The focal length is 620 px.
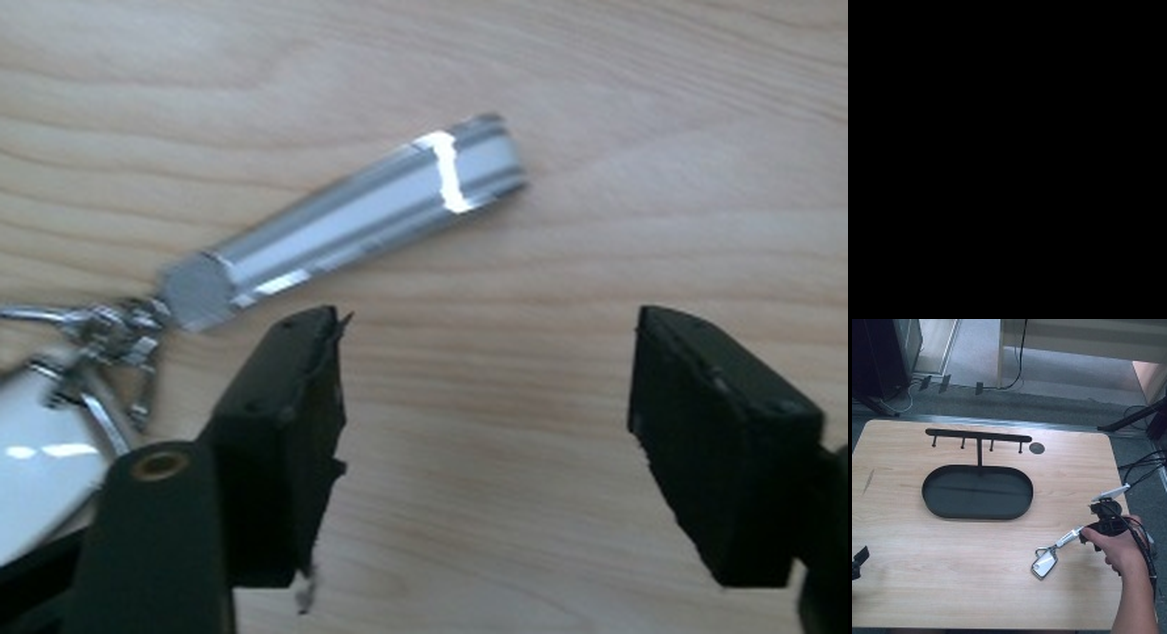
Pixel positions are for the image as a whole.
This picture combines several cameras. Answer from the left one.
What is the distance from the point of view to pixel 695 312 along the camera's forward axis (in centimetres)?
15.0

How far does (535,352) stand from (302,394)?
0.088 metres

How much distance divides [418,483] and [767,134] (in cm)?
12.1

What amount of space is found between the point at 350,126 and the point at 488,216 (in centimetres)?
4.0

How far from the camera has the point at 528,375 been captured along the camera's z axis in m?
0.154

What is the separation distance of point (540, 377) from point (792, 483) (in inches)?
3.37

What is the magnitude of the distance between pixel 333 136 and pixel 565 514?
0.364ft

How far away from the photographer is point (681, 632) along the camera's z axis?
15.8 centimetres

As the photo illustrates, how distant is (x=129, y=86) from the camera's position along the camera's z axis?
152 millimetres

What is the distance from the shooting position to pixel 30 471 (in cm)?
15.5

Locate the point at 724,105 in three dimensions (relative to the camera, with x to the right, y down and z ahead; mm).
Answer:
(72, -50, 145)

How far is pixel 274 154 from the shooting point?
15.2 cm

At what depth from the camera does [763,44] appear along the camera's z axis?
0.469ft

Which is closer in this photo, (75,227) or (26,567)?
(26,567)

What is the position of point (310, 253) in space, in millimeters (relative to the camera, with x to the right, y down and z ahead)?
(-25, -14, 139)

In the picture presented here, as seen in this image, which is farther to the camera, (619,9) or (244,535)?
(619,9)

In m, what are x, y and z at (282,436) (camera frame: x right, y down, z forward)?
(-0.016, 0.014, 0.070)

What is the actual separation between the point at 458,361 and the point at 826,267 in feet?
0.304

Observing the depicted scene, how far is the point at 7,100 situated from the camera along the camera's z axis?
0.506 feet

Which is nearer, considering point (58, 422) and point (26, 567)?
point (26, 567)

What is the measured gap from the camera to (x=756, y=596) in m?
0.155
